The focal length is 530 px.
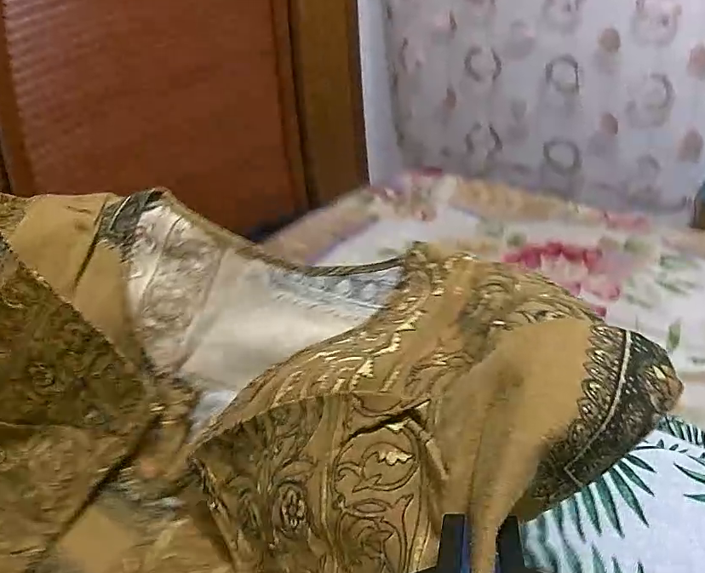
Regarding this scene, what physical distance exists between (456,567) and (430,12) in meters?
2.221

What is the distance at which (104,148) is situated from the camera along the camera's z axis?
3.130 feet

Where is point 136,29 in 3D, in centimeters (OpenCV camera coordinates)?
(-46.1, -53.0, 93.3)

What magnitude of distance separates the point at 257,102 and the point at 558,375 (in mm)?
1271

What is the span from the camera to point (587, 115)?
1.742 metres

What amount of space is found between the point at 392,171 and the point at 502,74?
26.95 inches

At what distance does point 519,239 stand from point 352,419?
1184 mm

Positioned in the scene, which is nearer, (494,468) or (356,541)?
(494,468)

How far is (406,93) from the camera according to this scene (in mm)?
2179

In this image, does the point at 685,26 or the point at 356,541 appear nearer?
the point at 356,541

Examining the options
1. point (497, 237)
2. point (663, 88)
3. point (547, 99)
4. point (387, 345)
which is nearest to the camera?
point (387, 345)

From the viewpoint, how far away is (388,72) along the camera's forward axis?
2192 mm

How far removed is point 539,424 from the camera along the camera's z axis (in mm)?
109

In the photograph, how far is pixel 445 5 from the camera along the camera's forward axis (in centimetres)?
190.1

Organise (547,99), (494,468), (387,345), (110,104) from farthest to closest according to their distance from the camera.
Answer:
(547,99)
(110,104)
(387,345)
(494,468)

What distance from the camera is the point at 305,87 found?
1.471 meters

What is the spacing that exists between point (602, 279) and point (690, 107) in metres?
0.949

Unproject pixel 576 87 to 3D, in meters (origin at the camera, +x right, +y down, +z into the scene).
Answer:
(0.749, -0.755, 1.723)

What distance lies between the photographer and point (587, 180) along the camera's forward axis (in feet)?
6.011

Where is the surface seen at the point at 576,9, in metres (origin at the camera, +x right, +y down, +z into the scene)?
(0.701, -1.025, 1.602)

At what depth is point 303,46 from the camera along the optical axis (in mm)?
1363

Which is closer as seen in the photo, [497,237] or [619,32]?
[497,237]

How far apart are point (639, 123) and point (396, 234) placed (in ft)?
3.386
